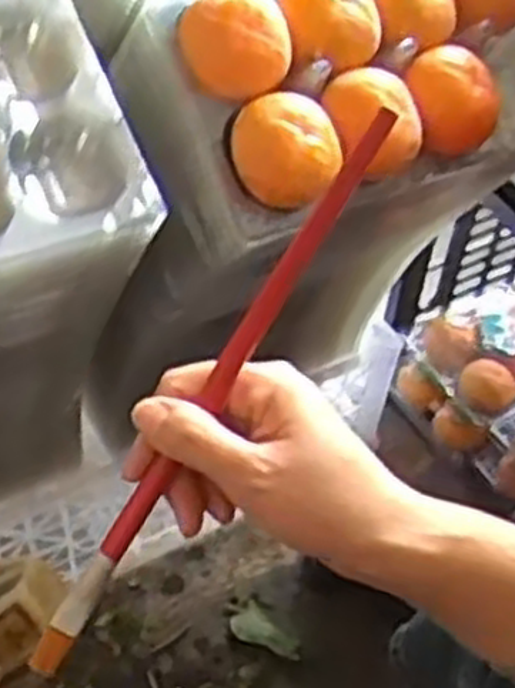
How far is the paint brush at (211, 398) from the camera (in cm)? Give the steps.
Opposite edges: (390, 111), (36, 673)
Real size parallel to the image plane ~ 27.4 cm
Size in the image = sqrt((390 - 36)**2 + (673 - 111)**2) = 664 px
Focal length ~ 1020 px
Distance from the camera = focal length * real size / size in the image = 1020 * 27.4 / 664 = 42.1 cm
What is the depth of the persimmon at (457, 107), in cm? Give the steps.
Opposite edges: (440, 45), (471, 152)
Real size parallel to the image plane ~ 6.3 cm
Size in the image = sqrt((471 - 440)**2 + (152 - 45)**2) = 111 px
Distance from the camera = focal length * real size / size in the image = 1020 * 6.3 / 111 = 57.9 cm
